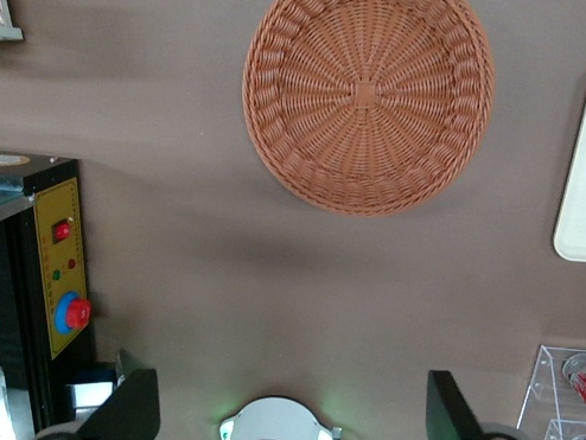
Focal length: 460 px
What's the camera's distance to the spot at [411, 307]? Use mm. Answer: ~678 mm.
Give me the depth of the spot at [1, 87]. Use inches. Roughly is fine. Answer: ~25 in.
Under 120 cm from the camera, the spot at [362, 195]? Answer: Yep.
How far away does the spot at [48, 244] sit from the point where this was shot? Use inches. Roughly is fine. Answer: ~23 in.
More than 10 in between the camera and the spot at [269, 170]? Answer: Yep.
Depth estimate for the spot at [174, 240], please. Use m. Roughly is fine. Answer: ~0.68 m.
